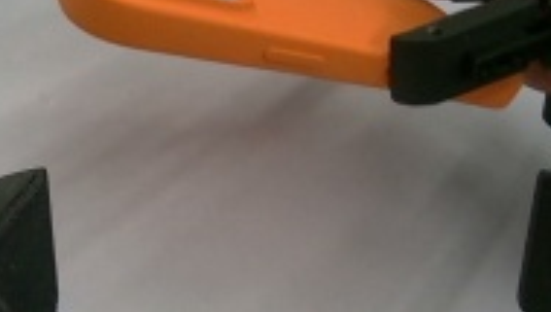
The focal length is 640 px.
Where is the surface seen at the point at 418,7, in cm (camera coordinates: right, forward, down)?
(5.0, 23.1, -5.2)

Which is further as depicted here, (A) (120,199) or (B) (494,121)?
(B) (494,121)

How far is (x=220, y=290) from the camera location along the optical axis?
23.0cm

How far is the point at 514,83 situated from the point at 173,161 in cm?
12.6

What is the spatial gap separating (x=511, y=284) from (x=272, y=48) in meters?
0.201

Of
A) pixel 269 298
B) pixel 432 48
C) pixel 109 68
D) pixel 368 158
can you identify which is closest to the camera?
pixel 432 48

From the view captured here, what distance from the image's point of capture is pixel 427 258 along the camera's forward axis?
0.288 metres

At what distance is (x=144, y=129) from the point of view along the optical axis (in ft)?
0.824

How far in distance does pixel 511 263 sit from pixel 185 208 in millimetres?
167

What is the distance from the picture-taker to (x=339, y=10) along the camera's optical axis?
194mm

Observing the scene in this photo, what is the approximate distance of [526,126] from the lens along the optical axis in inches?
14.82

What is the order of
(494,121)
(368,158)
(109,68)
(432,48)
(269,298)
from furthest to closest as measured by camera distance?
1. (494,121)
2. (368,158)
3. (109,68)
4. (269,298)
5. (432,48)

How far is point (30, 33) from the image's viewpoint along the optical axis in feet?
0.821

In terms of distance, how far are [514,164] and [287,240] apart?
0.524ft

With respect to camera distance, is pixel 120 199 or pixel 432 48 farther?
pixel 120 199

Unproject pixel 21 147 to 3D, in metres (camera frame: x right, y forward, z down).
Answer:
(-0.091, 0.222, -0.003)

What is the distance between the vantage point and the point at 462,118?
35.3 cm

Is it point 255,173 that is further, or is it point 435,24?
point 255,173

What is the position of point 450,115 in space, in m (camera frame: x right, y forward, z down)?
(0.093, 0.349, -0.021)

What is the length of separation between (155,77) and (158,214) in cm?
6.6

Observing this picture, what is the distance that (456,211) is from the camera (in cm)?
31.2

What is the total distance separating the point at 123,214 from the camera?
0.227 metres

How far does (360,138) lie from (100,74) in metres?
0.126
